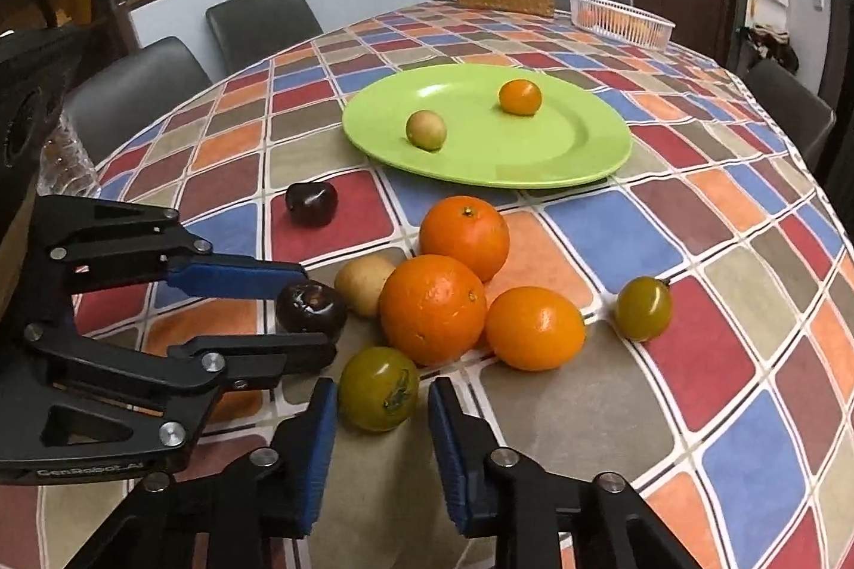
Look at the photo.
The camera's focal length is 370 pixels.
- What's nearer the camera in this picture, the green plate or the yellow-green fruit at 378,379?
- The nearer to the camera, of the green plate and the yellow-green fruit at 378,379, is the yellow-green fruit.
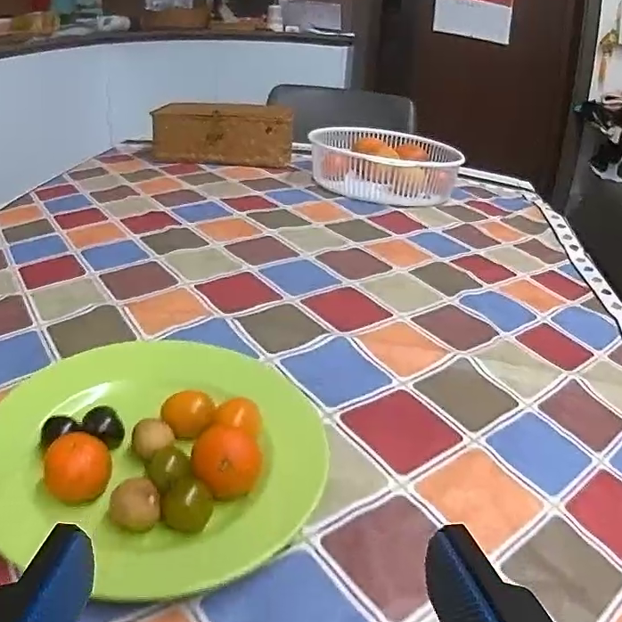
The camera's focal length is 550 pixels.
- What's nearer the camera in this picture, the large orange at 224,455 or the wicker box at 189,134?
- The nearer to the camera, of the large orange at 224,455 and the wicker box at 189,134, is the large orange.
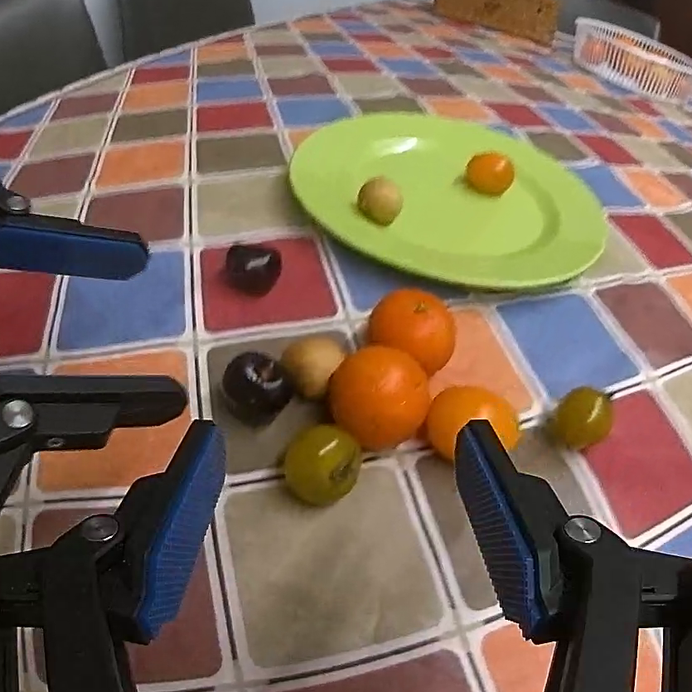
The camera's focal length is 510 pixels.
- What's nearer the camera in this picture, the white basket or the separate green fruit at 321,463?
- The nearer to the camera, of the white basket and the separate green fruit at 321,463, is the separate green fruit.
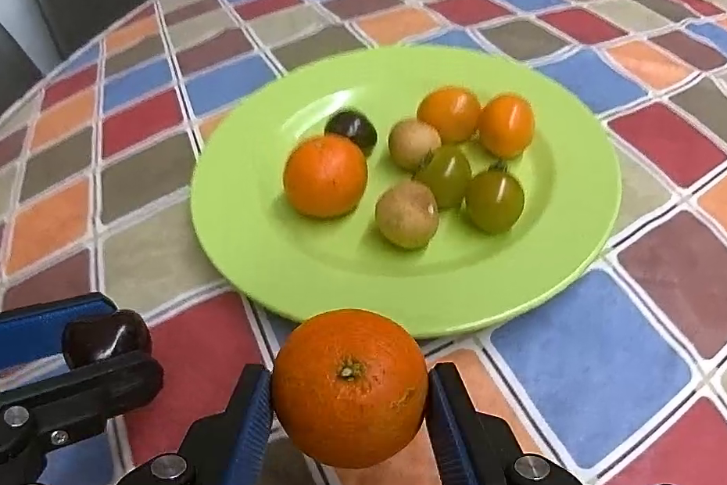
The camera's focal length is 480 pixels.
- What's nearer the camera in this picture, the orange at 348,371 or the green plate?
- The nearer to the camera, of the orange at 348,371 and the green plate, is the orange.
